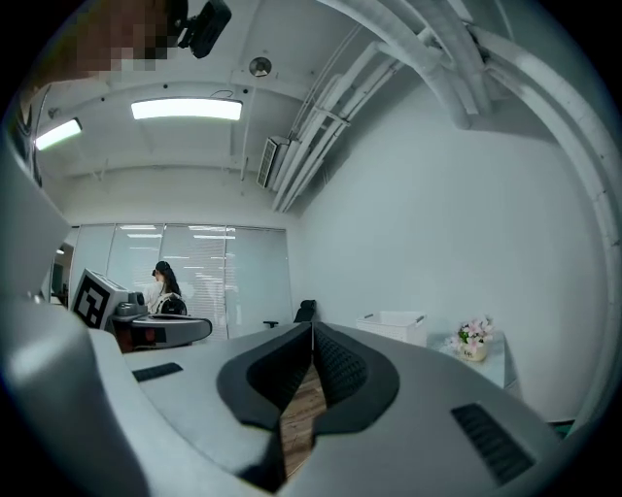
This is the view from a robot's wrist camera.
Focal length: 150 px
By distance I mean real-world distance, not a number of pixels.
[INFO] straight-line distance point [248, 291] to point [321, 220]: 1.58 metres.
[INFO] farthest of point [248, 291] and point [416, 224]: Point [248, 291].
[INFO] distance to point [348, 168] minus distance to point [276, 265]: -0.88 metres.
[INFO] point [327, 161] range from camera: 2.03 metres.
